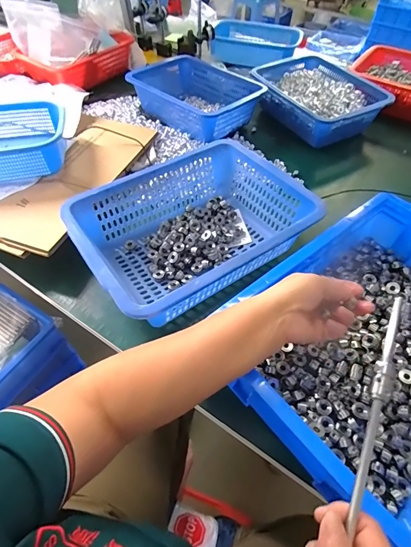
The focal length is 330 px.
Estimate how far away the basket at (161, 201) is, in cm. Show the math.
Opposite edges: (97, 281), (281, 170)
True size: about 37.0 cm
Size in the image = sqrt((281 - 97)^2 + (281 - 170)^2) = 215 px
Distance = focal length * true size / size in the image = 330 * 37.0 / 215 = 56.8 cm
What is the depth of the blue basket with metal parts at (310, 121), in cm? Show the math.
Opposite edges: (253, 68), (366, 127)
True size: about 34.1 cm
Size in the image = sqrt((366 - 253)^2 + (127 - 68)^2) = 127 px
Distance = focal length * true size / size in the image = 330 * 34.1 / 127 = 88.6 cm
